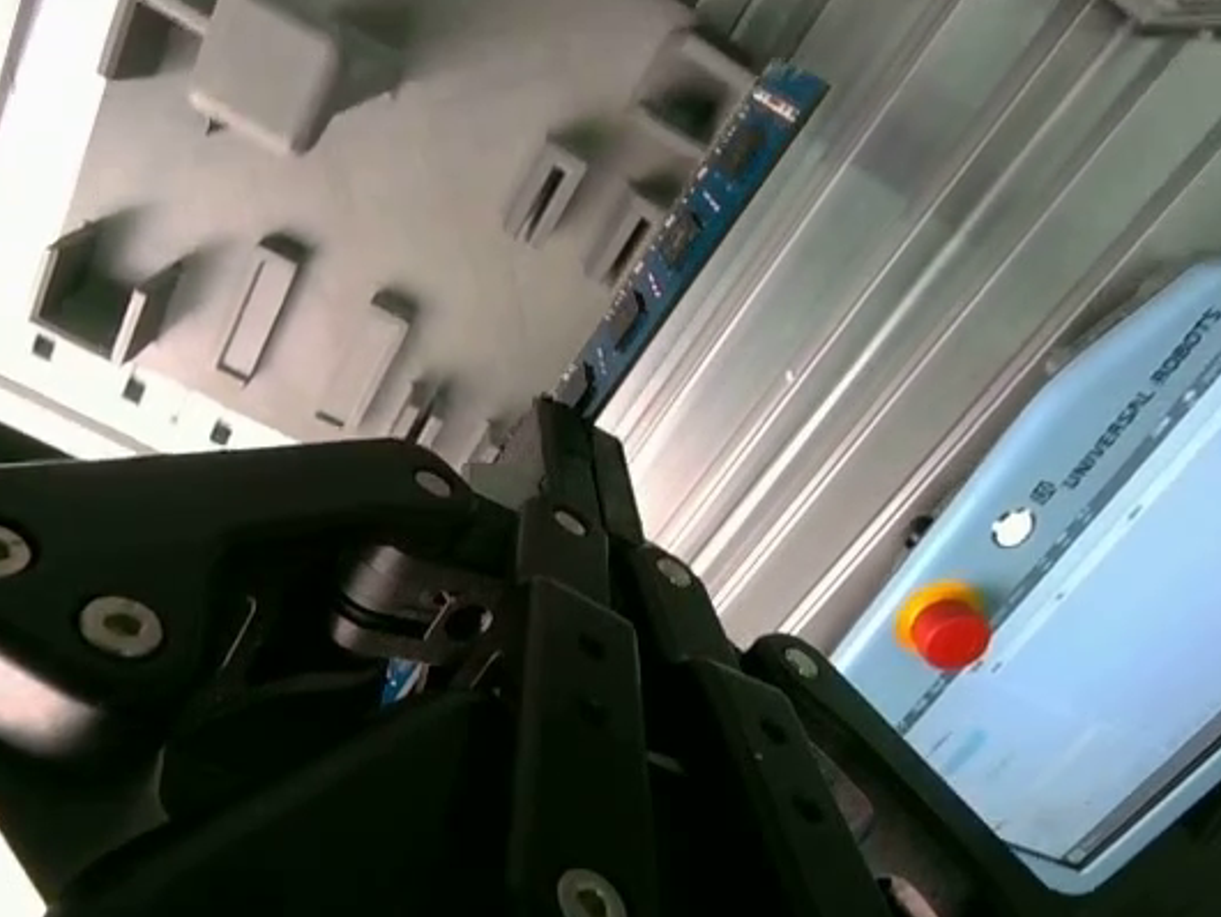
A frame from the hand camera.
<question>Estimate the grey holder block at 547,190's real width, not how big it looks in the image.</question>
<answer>I'd estimate 19 millimetres.</answer>
